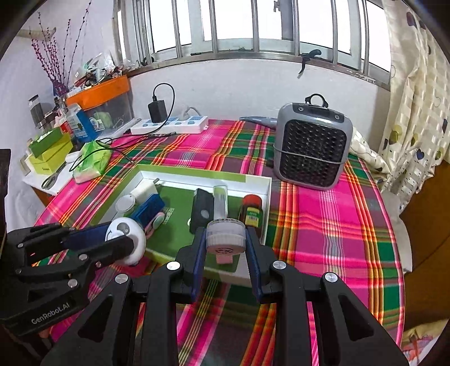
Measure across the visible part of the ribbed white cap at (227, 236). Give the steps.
Real size ~ 2.5 cm
Endpoints: (206, 236), (245, 236)
Size in the image = 245 - 206 = 39 px
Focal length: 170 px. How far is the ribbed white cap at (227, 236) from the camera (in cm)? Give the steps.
Distance = focal length * real size / size in the image = 170 * 2.5 / 39 = 10.9 cm
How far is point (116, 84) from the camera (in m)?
0.470
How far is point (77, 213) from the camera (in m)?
0.257
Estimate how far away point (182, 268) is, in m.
0.075
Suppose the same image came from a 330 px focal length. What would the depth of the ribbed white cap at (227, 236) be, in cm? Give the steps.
Distance = focal length * real size / size in the image = 330 * 2.5 / 39 = 21.2 cm
